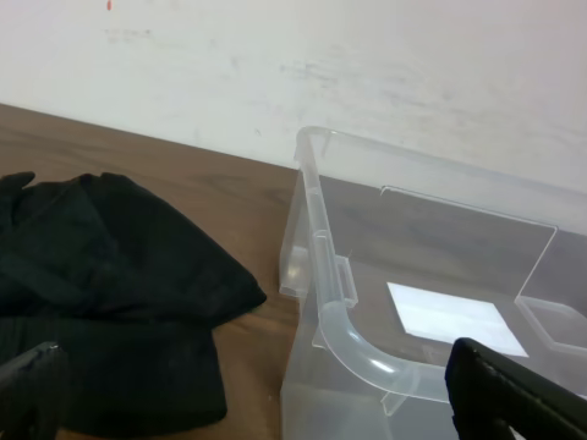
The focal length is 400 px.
How far left or right should I steer the arm to line up with the dark garment seen at column 84, row 269? (in millimeters) Positive means right. -100
how far ahead of the gripper tips is the dark garment seen at column 84, row 269 along its axis
(in millimeters) 133
